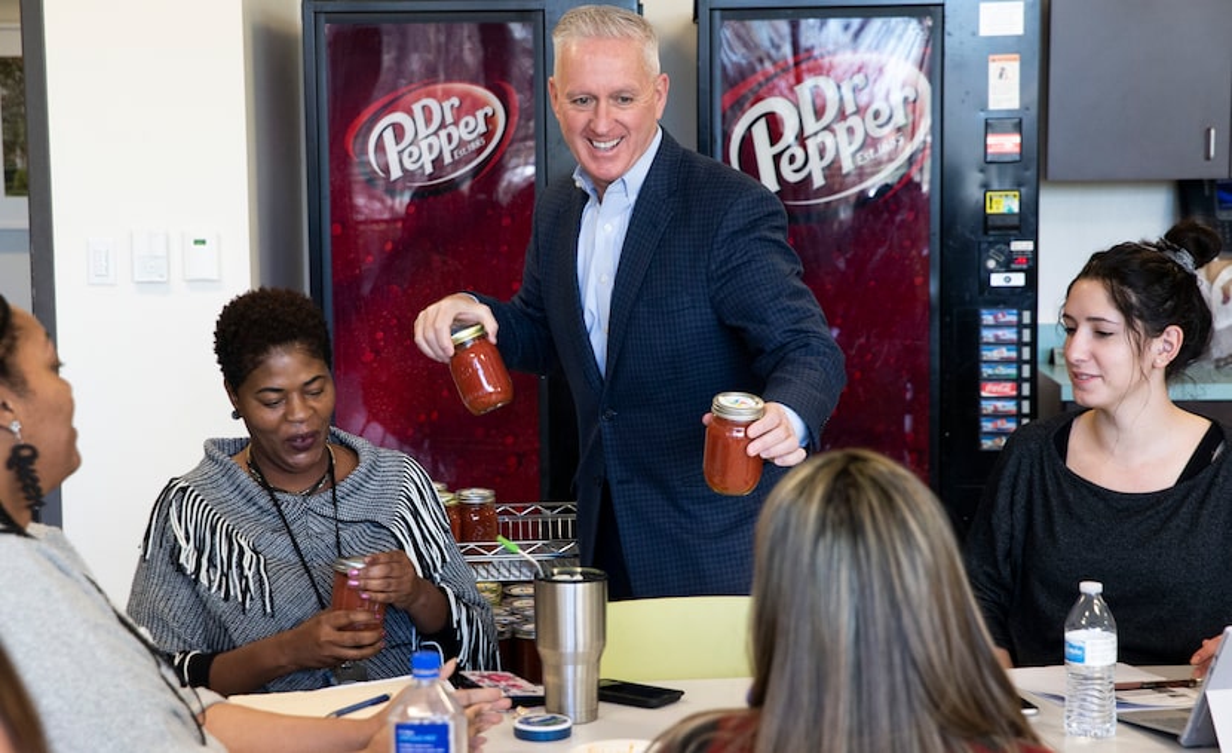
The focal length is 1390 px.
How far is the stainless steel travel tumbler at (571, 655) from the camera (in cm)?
167.2
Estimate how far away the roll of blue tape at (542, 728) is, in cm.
163.4
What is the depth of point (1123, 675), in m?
1.858
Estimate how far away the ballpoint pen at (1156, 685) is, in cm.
180.7
